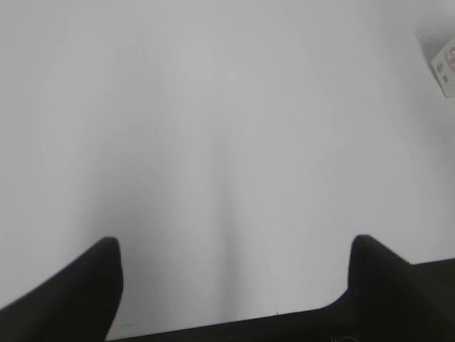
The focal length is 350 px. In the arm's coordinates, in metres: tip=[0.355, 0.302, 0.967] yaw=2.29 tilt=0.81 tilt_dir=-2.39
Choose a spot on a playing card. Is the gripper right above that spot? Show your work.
Playing card: pixel (446, 65)
Going straight down, the gripper lands at: (238, 300)
Offset right in the picture ~ 0.227 m
Offset up in the picture ~ 0.236 m
Picture right, in the arm's axes = (cos(yaw), sin(yaw)) = (cos(2.29), sin(2.29)) = (-0.659, 0.752)
Picture up, in the arm's axes = (-sin(yaw), cos(yaw)) = (-0.752, -0.659)
Move = offset right * picture right + offset up * picture up = 0.227 * (-0.659, 0.752) + 0.236 * (-0.752, -0.659) = (-0.327, 0.015) m
Goal = tip + move = (0.355, 0.302) + (-0.327, 0.015) = (0.028, 0.317) m
Length of the move = sqrt((-0.327)**2 + 0.015**2) = 0.327 m
Lined up (within 0.02 m)? 0.327 >= 0.02, so no
